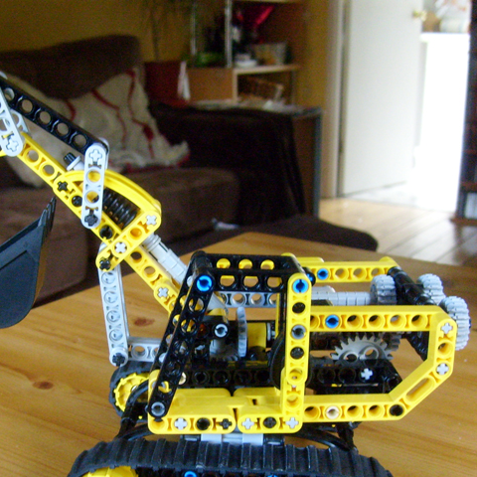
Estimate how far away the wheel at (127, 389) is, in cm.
40.4
